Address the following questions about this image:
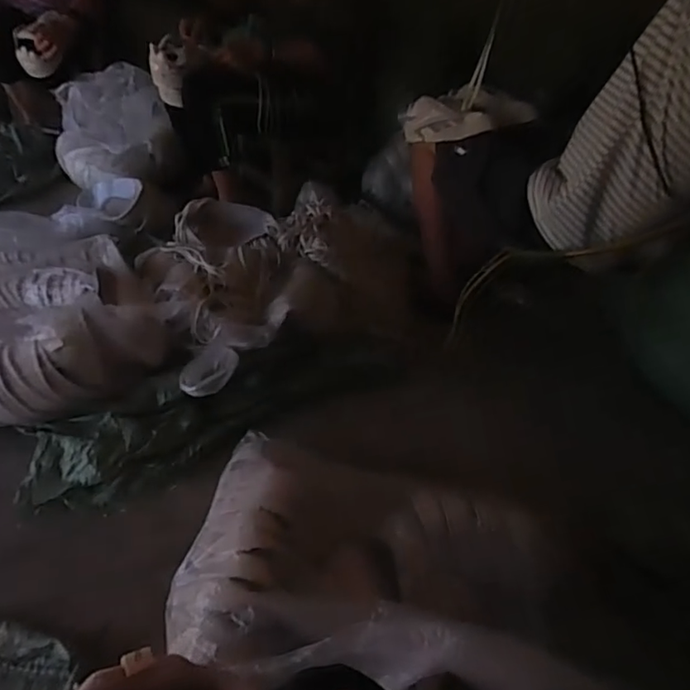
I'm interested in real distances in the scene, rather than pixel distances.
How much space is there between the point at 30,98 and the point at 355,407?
5.791ft

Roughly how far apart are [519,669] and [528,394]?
0.656 meters

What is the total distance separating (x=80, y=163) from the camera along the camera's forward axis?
187.4 cm

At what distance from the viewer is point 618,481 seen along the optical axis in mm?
1044

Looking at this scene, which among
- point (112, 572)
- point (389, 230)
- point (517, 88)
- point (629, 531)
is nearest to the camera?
point (112, 572)

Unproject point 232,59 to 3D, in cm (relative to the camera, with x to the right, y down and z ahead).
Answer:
(-29.3, -74.1, 147.1)

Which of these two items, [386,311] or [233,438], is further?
[386,311]

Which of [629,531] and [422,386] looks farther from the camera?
[422,386]

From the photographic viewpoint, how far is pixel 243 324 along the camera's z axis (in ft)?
3.757

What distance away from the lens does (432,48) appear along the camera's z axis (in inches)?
61.12

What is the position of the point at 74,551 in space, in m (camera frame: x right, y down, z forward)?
(-0.437, 0.334, 0.917)

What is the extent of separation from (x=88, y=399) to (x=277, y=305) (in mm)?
406

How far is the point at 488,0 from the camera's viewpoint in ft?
4.604

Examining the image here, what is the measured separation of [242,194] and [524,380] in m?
1.178

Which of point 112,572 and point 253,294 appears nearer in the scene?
point 112,572

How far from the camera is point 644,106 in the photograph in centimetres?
93.3

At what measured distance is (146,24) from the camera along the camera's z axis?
1973 mm

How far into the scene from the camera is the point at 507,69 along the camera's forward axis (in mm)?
2199

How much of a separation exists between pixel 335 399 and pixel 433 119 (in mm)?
679

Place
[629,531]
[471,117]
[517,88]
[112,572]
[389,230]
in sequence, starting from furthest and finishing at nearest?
[517,88]
[389,230]
[471,117]
[629,531]
[112,572]

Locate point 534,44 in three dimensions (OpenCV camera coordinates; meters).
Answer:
(0.695, -1.101, 2.076)

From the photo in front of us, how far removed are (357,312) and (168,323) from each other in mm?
418

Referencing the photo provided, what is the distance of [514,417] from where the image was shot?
4.042 ft
